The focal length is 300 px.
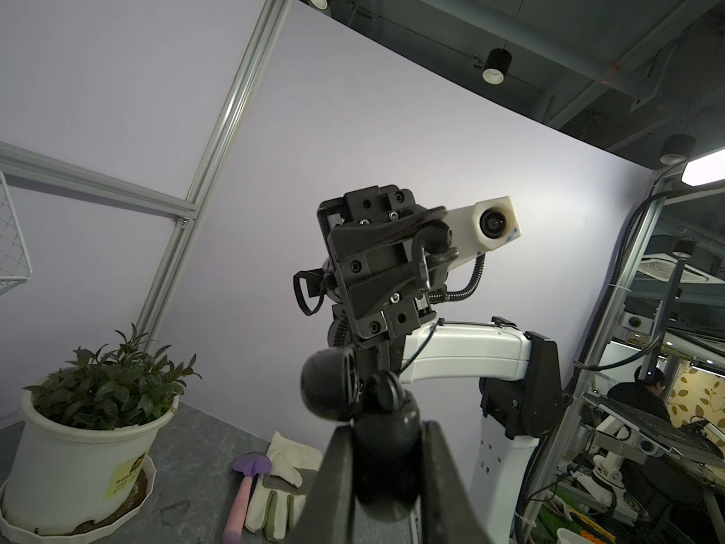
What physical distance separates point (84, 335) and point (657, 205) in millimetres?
1259

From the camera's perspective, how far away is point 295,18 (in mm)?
762

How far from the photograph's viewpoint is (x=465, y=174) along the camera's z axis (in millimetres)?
748

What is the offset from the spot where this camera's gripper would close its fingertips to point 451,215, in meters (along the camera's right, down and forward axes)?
(0.056, -0.086, 0.110)

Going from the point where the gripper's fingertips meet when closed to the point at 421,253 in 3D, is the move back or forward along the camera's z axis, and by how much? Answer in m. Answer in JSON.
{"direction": "forward", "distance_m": 0.063}

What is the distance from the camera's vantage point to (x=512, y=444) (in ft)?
1.170

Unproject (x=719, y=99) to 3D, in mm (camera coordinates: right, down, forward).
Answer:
(2268, -1021, 1788)

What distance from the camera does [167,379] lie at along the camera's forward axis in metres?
0.458

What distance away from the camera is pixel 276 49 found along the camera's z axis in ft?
2.507

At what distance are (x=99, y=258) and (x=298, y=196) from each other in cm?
40.2

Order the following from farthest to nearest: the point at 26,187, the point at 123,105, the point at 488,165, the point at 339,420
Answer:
the point at 488,165
the point at 123,105
the point at 26,187
the point at 339,420

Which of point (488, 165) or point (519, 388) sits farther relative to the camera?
point (488, 165)

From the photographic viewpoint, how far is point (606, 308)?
27.34 inches

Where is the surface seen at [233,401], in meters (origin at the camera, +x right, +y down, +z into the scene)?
(-0.315, 0.298, 0.771)

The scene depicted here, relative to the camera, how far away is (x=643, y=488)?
1.380m

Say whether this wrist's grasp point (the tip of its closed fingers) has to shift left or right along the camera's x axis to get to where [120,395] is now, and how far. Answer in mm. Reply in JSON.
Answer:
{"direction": "left", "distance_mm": 305}

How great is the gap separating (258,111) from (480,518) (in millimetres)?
869

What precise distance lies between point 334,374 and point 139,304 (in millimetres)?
818

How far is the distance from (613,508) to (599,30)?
2584 millimetres

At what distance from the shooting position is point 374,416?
0.084 m

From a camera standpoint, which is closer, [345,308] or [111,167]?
[345,308]

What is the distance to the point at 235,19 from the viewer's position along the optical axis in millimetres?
663

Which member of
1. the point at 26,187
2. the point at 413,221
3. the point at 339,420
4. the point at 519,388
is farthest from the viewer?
the point at 26,187

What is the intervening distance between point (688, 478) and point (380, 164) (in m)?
1.871

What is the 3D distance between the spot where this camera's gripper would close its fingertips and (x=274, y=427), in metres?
0.773

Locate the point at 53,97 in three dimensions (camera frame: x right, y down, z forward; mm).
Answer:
(-397, -211, 414)

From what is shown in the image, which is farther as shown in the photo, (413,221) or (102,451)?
(102,451)
